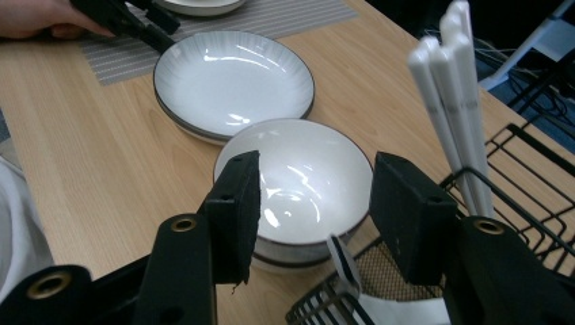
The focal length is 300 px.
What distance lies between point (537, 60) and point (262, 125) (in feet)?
6.887

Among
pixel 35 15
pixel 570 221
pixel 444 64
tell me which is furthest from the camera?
pixel 570 221

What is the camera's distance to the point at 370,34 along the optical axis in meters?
0.518

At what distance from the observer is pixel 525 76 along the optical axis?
68.24 inches

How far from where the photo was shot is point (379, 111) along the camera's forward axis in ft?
1.318

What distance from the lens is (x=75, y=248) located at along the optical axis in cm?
23.9

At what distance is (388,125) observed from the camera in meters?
0.390

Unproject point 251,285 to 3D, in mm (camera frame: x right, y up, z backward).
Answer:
(-30, -103, -246)

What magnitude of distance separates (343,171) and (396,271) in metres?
0.119

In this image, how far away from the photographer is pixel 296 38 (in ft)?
1.536

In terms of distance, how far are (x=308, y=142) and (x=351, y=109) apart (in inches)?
6.78

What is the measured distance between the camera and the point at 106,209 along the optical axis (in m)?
0.261

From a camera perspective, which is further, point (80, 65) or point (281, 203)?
point (80, 65)

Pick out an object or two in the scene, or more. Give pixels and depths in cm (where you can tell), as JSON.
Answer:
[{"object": "wide white plate", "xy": [233, 76], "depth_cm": 37.2}, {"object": "basket", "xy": [536, 155]}]

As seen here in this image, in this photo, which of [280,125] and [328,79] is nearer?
[280,125]

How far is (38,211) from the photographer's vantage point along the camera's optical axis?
250 millimetres

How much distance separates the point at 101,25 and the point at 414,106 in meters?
0.411

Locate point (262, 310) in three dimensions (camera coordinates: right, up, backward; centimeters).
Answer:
(-2.0, -11.9, -23.5)
